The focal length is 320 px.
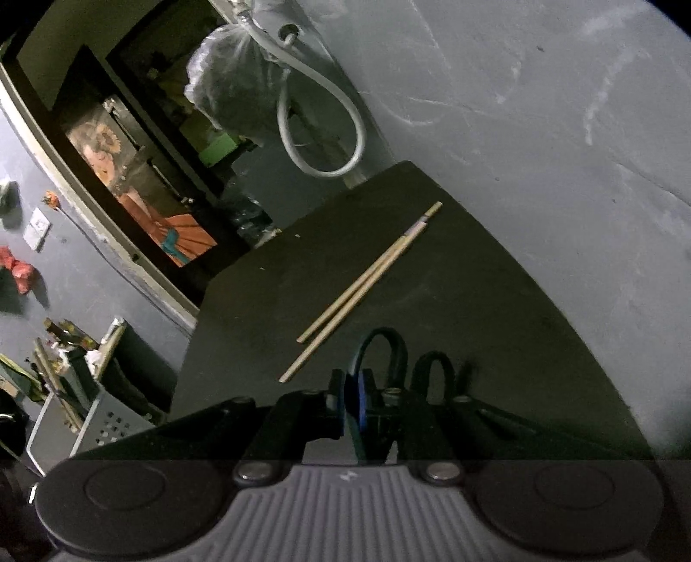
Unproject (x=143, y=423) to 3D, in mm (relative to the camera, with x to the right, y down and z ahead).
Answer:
(-196, 115, 243)

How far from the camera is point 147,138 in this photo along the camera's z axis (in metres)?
1.266

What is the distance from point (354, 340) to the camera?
0.998 feet

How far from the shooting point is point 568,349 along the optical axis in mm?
181

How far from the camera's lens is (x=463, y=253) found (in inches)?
11.84

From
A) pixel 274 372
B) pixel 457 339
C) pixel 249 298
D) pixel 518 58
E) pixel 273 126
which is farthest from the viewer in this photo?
pixel 273 126

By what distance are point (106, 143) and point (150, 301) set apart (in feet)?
3.726

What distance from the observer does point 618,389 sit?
0.467 feet

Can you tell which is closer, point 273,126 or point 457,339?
point 457,339

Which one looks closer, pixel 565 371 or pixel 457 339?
pixel 565 371

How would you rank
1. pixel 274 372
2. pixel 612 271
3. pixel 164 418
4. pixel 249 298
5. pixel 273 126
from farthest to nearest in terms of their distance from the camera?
pixel 164 418
pixel 273 126
pixel 249 298
pixel 274 372
pixel 612 271

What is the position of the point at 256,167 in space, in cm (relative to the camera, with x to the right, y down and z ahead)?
(-34.9, -50.1, 109.3)

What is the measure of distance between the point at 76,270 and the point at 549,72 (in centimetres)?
129.8

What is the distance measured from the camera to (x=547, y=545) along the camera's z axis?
3.1 cm

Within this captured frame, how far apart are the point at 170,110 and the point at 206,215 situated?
839 millimetres

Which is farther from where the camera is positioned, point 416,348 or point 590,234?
point 416,348

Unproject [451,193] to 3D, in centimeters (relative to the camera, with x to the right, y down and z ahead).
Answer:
(12.9, -13.8, 37.8)

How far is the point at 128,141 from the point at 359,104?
143.1 centimetres

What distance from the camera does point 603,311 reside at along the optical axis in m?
0.137

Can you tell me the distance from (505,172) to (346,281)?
230 mm

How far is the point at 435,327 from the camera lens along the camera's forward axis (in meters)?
0.260

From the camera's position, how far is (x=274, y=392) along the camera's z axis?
314 mm

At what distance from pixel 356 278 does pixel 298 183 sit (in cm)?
90.4
